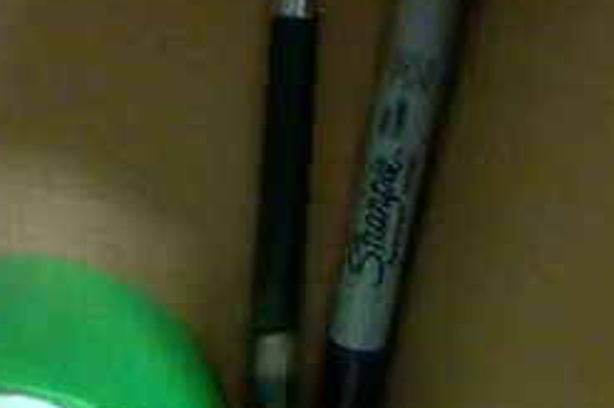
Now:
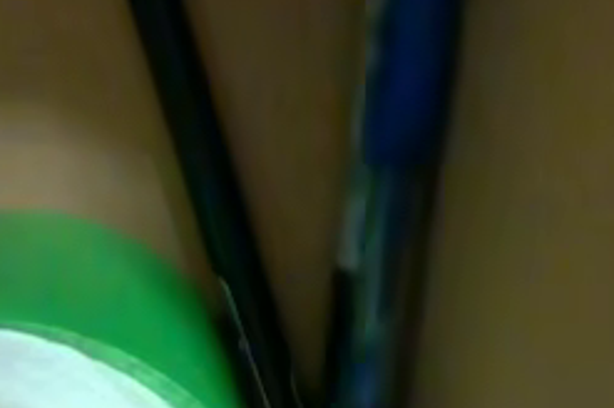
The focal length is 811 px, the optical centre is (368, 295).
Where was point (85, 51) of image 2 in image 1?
[110, 109]
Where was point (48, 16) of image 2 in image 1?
[77, 73]
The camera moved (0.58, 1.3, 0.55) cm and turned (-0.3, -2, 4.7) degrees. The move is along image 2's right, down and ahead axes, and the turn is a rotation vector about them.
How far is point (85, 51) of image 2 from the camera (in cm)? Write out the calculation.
Match in image 1: (110, 109)
Lens distortion: small
Without the rotation = (110, 109) rotated by (0.3, 2, -4.7) degrees = (126, 127)
Shift in y = 127 - 51 = 76 px
Pixels from centre = 127 - 295 = -168 px
Depth = (focal length * move down - pixels from centre * move ahead) / shift = (811 * 1.3 - (-168) * 0.55) / 76 = (1054.3 - (-92.4)) / 76 = 1146.7 / 76 = 15.1 cm
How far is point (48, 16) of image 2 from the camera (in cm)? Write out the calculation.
Match in image 1: (77, 73)
Lens distortion: small
Without the rotation = (77, 73) rotated by (0.3, 2, -4.7) degrees = (91, 94)
Shift in y = 94 - 16 = 78 px
Pixels from centre = 94 - 295 = -201 px
Depth = (focal length * move down - pixels from centre * move ahead) / shift = (811 * 1.3 - (-201) * 0.55) / 78 = (1054.3 - (-110.55)) / 78 = 1164.85 / 78 = 14.9 cm
